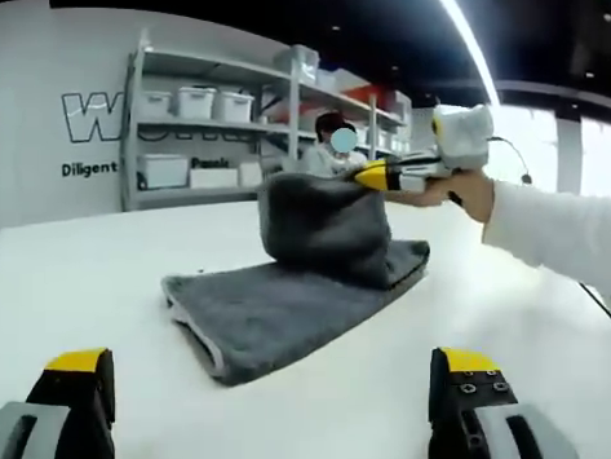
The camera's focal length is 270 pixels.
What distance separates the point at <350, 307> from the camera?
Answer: 10.7 inches.
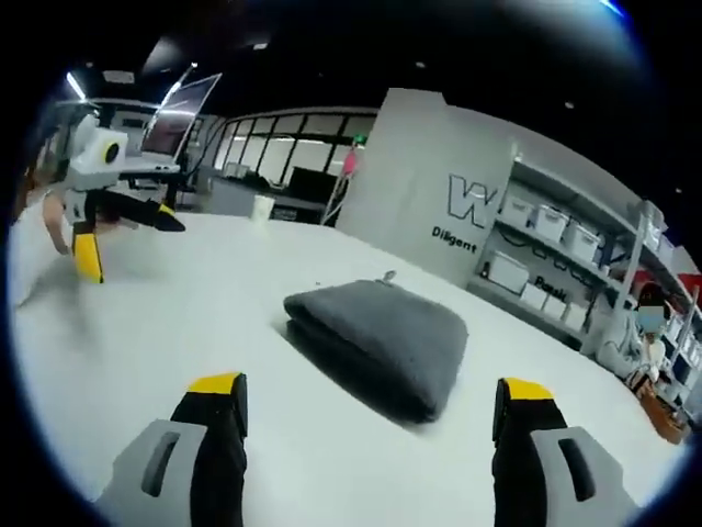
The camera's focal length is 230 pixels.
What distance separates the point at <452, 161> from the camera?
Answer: 90.8 inches.
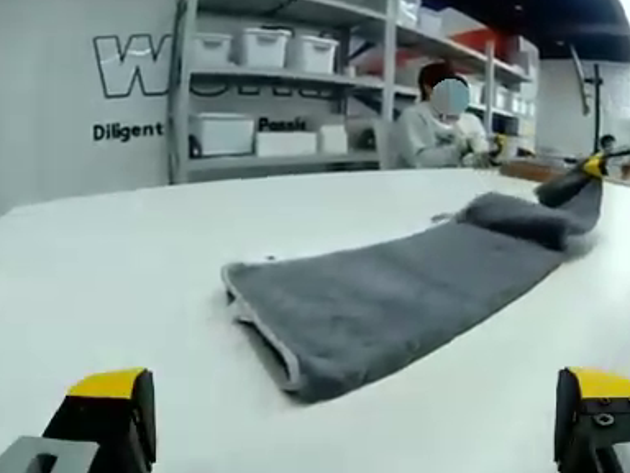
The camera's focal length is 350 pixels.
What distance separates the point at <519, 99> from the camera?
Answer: 141.2 inches.
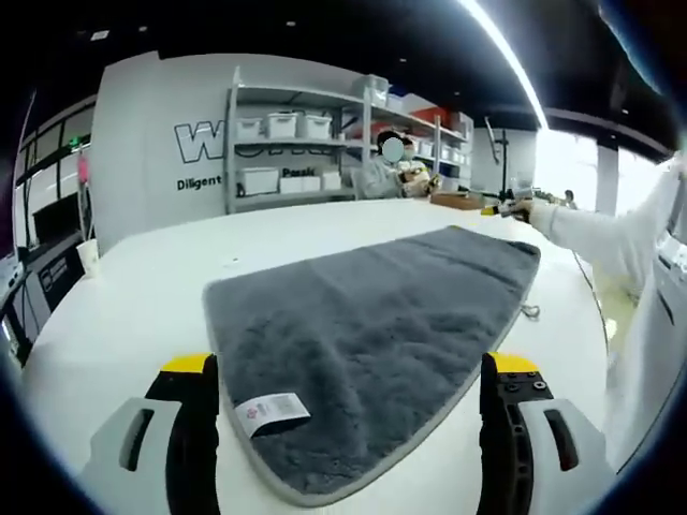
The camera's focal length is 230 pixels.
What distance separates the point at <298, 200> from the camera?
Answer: 109.7 inches.
